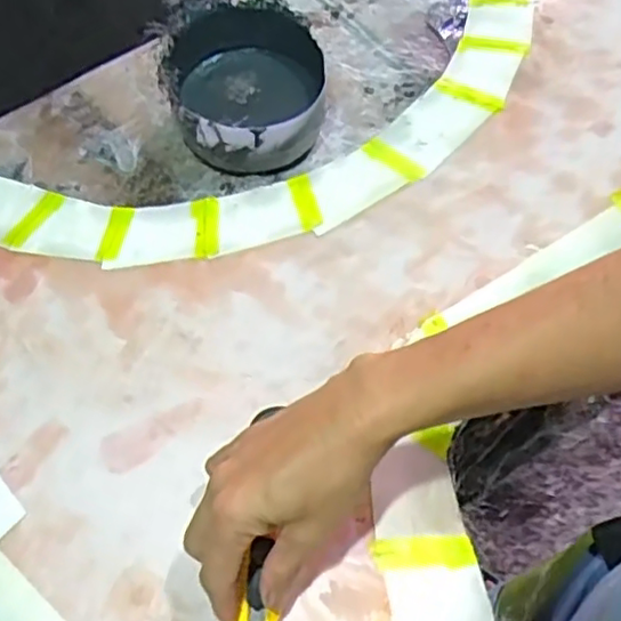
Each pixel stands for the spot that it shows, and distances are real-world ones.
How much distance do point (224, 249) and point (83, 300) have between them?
109mm

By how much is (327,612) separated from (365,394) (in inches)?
5.67

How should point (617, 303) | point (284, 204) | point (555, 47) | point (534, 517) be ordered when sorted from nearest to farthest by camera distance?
point (617, 303) → point (284, 204) → point (555, 47) → point (534, 517)

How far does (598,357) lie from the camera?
35.7 cm

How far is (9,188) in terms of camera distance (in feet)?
1.879

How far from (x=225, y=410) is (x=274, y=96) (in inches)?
16.98

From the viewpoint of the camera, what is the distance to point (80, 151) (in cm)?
80.4

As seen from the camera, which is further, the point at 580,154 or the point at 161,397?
the point at 580,154

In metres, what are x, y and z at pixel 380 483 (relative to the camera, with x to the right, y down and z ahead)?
(0.045, 0.110, 0.451)

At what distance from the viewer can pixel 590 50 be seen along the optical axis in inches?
24.14

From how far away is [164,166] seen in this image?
0.794 metres

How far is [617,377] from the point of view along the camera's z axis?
1.186ft

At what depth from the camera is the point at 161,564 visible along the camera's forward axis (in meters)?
0.434

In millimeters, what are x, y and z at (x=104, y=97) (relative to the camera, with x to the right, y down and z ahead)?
(-245, -253, 838)

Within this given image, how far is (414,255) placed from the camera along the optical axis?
53.0cm

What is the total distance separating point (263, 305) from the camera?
20.20 inches

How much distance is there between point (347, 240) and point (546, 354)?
0.217 m

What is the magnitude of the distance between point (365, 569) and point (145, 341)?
0.701ft

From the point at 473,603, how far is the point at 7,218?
0.439 metres

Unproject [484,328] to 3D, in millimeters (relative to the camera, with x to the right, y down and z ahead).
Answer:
(91, 9, 370)

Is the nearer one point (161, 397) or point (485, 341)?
point (485, 341)

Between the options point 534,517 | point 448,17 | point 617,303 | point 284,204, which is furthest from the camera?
point 534,517

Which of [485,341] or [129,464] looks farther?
[129,464]
